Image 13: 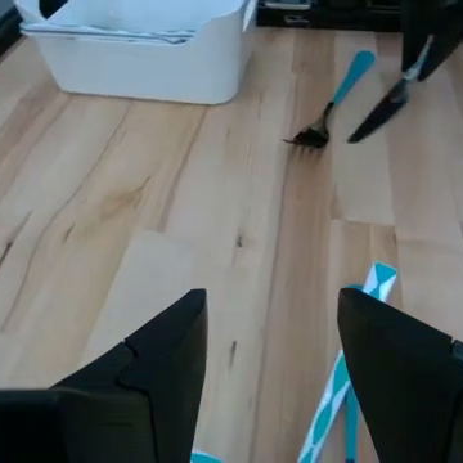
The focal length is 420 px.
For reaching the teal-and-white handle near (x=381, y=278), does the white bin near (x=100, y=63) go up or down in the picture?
down
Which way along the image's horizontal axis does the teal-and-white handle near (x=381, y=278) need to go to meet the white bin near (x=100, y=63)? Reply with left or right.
left
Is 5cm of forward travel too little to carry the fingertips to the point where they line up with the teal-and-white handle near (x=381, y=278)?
yes
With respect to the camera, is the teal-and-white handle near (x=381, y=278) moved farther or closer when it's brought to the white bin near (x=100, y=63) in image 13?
farther
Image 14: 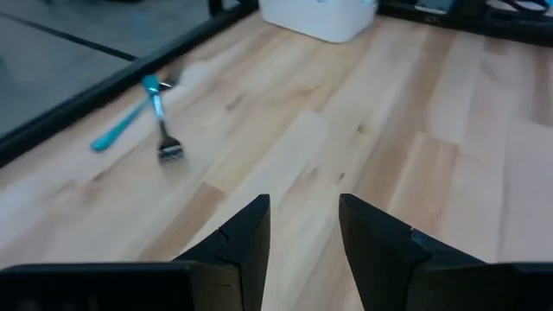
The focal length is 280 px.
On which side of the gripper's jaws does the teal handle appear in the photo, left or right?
left
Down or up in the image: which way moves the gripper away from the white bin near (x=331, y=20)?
down
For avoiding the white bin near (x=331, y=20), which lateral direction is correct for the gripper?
left
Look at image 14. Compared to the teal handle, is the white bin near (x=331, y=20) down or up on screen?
up
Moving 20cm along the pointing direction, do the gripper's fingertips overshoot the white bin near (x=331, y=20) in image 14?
no
